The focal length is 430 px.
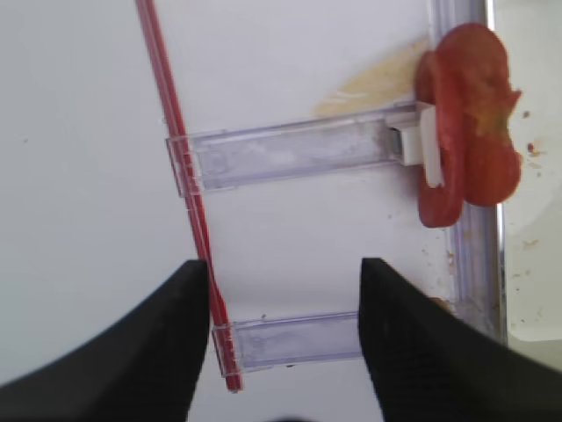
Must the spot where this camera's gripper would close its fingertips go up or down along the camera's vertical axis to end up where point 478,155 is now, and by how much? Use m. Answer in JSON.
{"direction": "up", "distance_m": 0.046}

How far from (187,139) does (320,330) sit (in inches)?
6.29

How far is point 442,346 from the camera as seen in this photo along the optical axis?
0.073m

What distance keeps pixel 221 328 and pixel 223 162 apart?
0.121 m

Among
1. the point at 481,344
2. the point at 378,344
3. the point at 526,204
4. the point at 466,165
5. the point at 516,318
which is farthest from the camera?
the point at 516,318

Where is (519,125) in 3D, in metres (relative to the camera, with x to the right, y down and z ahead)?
(0.139, -0.038, 0.254)

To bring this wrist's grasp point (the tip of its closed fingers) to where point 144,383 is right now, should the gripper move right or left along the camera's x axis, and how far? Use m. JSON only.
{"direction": "left", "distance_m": 0.023}

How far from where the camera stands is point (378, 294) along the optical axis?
0.100 meters

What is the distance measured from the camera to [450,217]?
0.736 feet

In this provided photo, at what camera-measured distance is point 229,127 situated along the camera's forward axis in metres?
0.266

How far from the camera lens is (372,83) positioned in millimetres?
254

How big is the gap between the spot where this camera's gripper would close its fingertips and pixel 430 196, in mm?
142

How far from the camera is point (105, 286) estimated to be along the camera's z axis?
11.95 inches

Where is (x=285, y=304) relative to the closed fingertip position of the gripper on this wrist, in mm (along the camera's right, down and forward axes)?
(1, 51, 178)

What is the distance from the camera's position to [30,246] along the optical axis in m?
0.299

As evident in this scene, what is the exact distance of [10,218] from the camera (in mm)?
294

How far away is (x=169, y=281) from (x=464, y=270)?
9.30 inches

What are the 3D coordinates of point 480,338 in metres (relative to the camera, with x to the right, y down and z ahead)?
(0.035, 0.026, 0.076)

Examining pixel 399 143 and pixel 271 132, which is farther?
pixel 271 132

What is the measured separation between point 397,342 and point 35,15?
0.893 ft

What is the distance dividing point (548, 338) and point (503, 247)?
0.075 meters

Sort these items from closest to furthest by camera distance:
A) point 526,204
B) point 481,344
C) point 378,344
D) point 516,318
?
point 481,344 < point 378,344 < point 526,204 < point 516,318

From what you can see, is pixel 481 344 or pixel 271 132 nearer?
pixel 481 344

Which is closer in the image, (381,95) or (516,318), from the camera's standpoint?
(381,95)

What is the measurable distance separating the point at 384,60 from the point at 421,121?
54 millimetres

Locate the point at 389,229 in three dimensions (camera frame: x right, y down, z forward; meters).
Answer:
(0.069, 0.025, 0.279)

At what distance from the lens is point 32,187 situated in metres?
0.286
